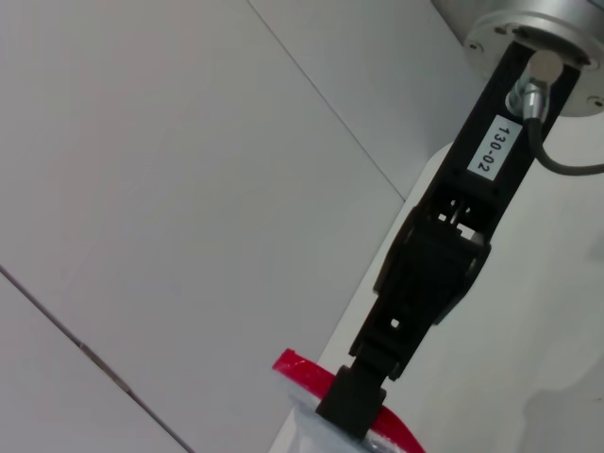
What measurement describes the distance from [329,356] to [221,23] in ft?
1.027

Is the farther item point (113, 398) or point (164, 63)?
point (164, 63)

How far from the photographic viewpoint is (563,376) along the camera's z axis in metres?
0.298

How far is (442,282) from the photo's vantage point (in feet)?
0.532

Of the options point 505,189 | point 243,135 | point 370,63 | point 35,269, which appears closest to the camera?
point 505,189

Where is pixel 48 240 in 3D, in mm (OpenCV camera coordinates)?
(-161, 7, 378)

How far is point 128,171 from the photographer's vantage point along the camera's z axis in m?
0.427

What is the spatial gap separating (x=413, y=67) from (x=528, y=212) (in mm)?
335

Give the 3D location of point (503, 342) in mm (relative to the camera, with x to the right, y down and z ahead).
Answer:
(125, 68, 348)

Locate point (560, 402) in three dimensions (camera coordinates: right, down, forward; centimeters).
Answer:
(13.1, 8.6, 28.7)

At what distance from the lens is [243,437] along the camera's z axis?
0.429m

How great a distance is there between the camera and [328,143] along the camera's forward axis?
57.5 centimetres

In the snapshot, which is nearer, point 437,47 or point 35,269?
point 35,269

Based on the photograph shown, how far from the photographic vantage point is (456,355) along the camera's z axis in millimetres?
371

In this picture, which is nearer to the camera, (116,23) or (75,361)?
(75,361)

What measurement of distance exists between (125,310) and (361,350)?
25.8 cm

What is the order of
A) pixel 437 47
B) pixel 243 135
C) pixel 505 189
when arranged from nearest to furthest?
pixel 505 189
pixel 243 135
pixel 437 47

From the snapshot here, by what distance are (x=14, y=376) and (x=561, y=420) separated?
0.302m

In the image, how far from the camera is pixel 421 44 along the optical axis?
73.3 centimetres

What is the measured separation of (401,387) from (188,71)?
0.305 m

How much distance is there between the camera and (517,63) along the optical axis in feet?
0.615

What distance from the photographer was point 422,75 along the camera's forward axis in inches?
28.18

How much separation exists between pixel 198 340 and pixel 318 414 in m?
0.250
